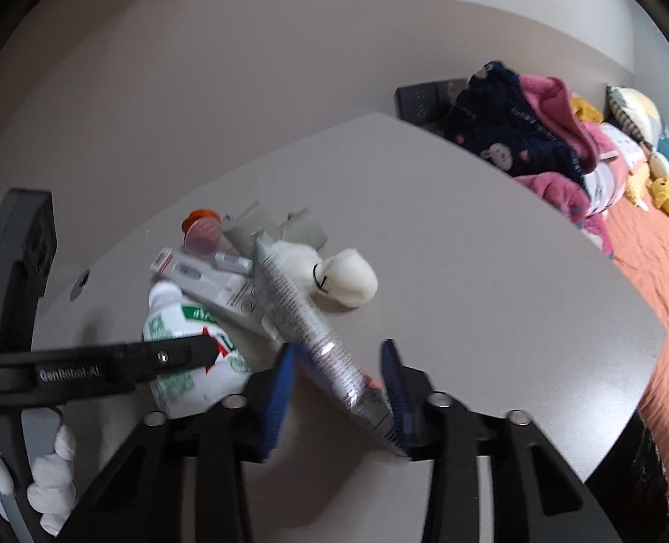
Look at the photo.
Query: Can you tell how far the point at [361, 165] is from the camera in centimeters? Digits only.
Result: 29.6
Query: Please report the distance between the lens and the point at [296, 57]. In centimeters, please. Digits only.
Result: 29.2
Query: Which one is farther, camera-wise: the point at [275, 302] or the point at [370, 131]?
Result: point at [370, 131]
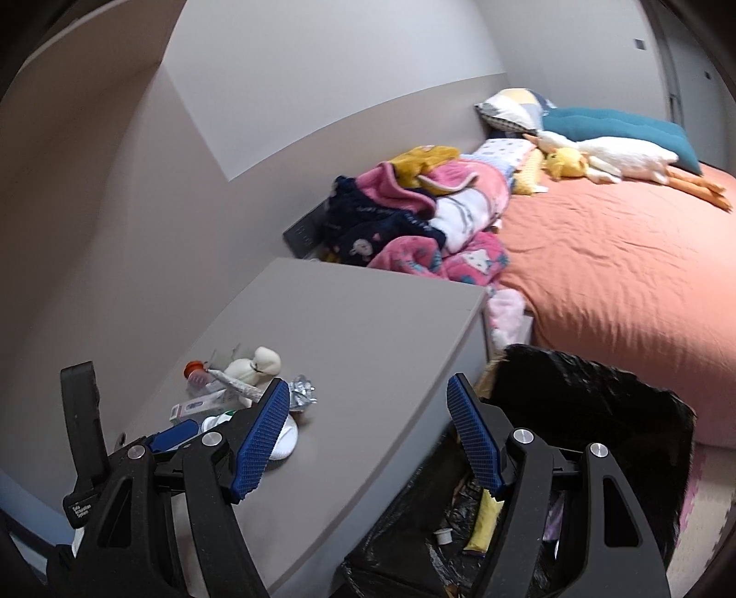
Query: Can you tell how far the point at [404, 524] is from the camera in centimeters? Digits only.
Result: 26.7
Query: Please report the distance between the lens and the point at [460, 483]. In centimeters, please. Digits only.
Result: 39.7
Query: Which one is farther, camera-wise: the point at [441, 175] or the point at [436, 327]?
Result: point at [441, 175]
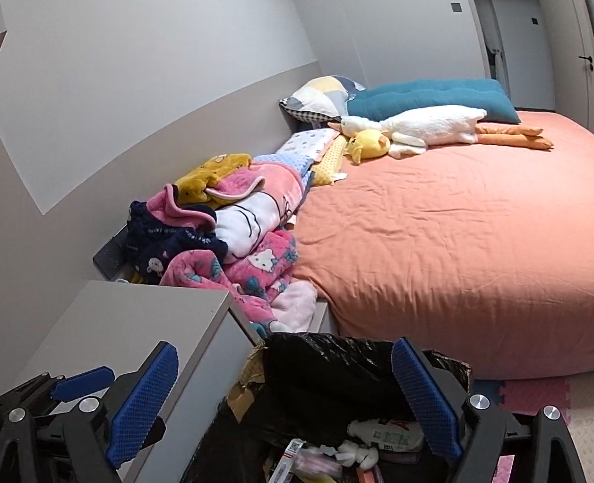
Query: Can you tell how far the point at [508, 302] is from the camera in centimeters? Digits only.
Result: 56.3
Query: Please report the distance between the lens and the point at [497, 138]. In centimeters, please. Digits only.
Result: 106.9
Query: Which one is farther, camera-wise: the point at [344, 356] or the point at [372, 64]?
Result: point at [372, 64]
